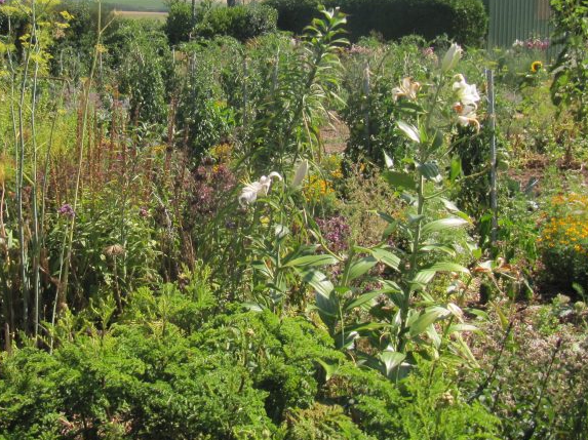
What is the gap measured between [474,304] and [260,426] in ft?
7.90

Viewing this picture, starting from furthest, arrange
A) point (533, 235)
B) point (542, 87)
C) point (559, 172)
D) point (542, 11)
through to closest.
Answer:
point (542, 11)
point (542, 87)
point (559, 172)
point (533, 235)

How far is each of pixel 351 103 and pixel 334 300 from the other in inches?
150

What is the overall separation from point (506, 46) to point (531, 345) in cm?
2210

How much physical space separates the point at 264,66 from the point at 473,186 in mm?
1811

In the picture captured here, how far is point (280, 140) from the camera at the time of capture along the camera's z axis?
337 cm

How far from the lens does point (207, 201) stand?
3680 mm

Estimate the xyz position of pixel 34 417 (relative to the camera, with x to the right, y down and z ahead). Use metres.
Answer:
(-0.69, 0.53, 1.88)

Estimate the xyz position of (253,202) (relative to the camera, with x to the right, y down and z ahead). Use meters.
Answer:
(-0.16, -0.07, 2.80)

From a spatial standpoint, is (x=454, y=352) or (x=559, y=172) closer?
(x=454, y=352)

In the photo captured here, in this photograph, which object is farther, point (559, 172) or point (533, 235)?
point (559, 172)

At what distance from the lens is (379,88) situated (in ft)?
19.6

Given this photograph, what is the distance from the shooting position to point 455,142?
16.2ft

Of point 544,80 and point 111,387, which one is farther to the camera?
point 544,80

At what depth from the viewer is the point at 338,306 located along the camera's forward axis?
2.63 metres

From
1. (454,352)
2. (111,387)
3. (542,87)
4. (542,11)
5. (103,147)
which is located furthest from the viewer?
(542,11)

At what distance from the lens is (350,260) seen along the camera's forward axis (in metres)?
2.81

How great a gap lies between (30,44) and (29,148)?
4.72ft

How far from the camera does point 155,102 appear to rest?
6.36 metres

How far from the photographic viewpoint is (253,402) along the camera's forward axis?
72.5 inches

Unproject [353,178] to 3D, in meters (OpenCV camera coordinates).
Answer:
(0.35, -0.25, 4.31)

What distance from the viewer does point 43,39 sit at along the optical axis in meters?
2.99

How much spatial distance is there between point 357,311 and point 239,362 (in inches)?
32.6
